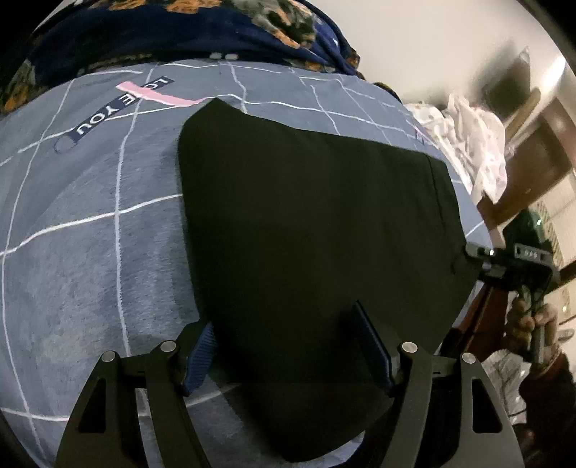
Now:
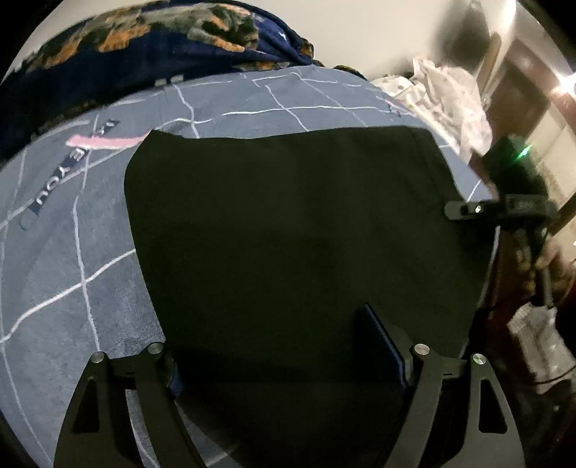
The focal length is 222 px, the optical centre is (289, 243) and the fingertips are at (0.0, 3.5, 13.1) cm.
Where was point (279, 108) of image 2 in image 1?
[319, 109]
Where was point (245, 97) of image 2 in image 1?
[291, 91]
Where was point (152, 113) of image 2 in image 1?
[206, 82]
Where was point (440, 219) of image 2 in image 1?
[439, 241]
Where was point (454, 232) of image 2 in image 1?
[449, 255]
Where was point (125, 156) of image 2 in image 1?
[181, 113]
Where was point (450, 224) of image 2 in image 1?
[448, 249]
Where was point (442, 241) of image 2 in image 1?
[436, 259]
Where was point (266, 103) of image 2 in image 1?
[308, 102]
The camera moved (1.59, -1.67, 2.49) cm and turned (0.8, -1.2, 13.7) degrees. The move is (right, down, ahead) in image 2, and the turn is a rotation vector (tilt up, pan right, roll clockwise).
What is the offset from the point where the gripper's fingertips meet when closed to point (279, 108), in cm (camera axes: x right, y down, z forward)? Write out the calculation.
In image 1: (319, 109)
Lens distortion: too large to triangulate
Depth by eye ≈ 24.4 cm
Right of the camera ≈ -1.3 cm
Down from the camera ≈ -17.1 cm
From the fingertips = (right, down, depth) - fingertips = (-1.3, -17.1, 24.4) - (0.0, 3.5, 13.1) = (-1.3, -20.6, 11.3) cm
Would the fingertips close on that exact spot? no
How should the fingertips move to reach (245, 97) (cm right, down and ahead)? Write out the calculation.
In image 1: (291, 91)
Lens distortion: too large to triangulate
Depth by eye ≈ 24.3 cm
Right of the camera ≈ -5.7 cm
Down from the camera ≈ -19.3 cm
From the fingertips = (right, down, depth) - fingertips = (-5.7, -19.3, 24.3) - (0.0, 3.5, 13.1) = (-5.7, -22.8, 11.2) cm
Would the fingertips close on that exact spot? no
